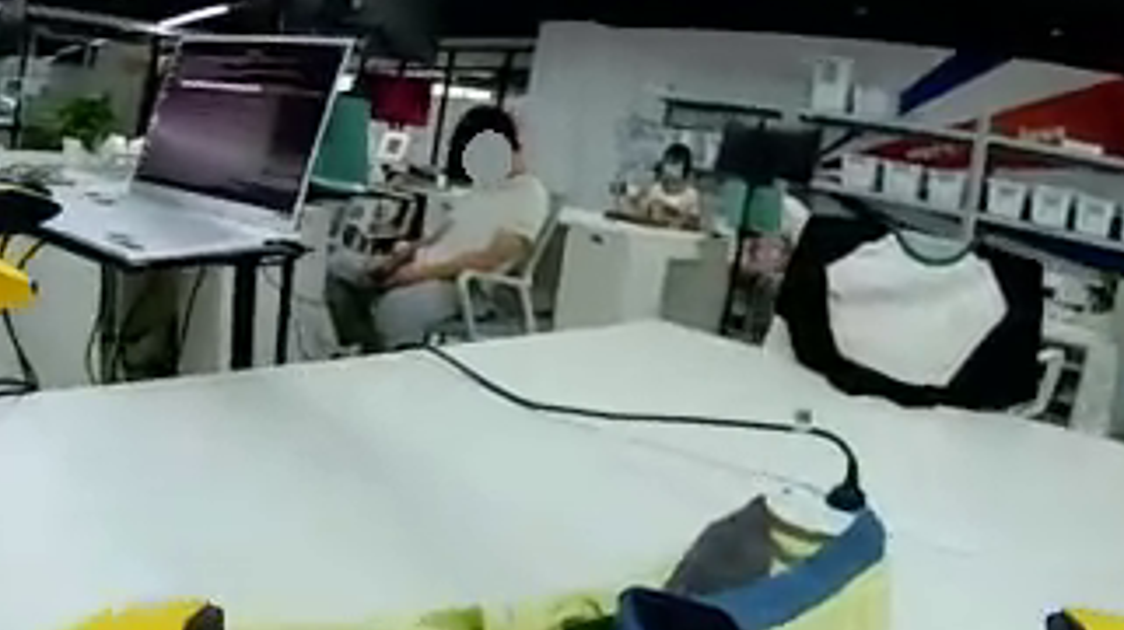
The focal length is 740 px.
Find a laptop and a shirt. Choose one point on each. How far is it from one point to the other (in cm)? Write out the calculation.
Laptop: pixel (236, 131), depth ≈ 83.1 cm
Shirt: pixel (516, 208), depth ≈ 260.1 cm
Difference across the image ≈ 11.4 cm
Depth difference = 260.1 − 83.1 = 177.0 cm
Total distance = √(difference across the image² + depth difference²) = √(11.4² + 177.0²) = 177.4 cm
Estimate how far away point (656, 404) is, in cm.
82.6
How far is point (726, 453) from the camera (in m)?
0.702
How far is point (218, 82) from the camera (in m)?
0.858
